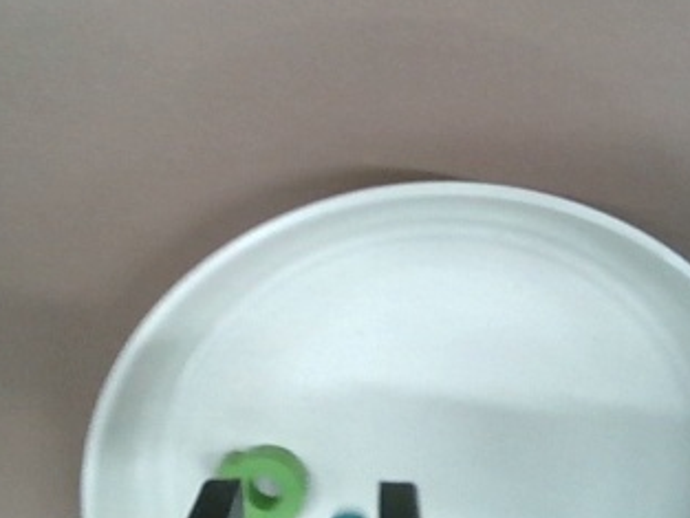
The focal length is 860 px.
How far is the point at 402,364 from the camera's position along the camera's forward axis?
244 mm

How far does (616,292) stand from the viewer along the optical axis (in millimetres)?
227

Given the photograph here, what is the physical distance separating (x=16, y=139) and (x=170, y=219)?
0.048 metres

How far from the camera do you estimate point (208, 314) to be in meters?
0.232

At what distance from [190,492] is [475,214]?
0.120 metres

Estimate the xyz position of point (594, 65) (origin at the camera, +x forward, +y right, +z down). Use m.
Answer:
(0.223, 0.066, -0.052)

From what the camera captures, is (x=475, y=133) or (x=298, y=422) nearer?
(x=475, y=133)

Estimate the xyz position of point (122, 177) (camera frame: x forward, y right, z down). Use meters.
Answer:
(0.239, -0.062, -0.023)

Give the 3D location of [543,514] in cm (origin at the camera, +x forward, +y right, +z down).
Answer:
(25.7, 6.0, 7.7)

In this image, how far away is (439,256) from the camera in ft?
0.755

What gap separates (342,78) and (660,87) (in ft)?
0.278

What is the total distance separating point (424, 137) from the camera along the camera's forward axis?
23.1 centimetres

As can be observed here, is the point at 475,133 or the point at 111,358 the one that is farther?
the point at 111,358

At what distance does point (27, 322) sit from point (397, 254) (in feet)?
0.369

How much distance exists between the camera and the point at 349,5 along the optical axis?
0.728 feet

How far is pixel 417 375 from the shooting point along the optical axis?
0.805 ft

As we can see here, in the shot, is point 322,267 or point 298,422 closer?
point 322,267

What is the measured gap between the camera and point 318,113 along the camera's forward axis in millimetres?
231

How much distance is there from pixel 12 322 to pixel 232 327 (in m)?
0.070

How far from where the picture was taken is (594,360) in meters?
0.239

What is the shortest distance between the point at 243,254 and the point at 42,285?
0.071 m
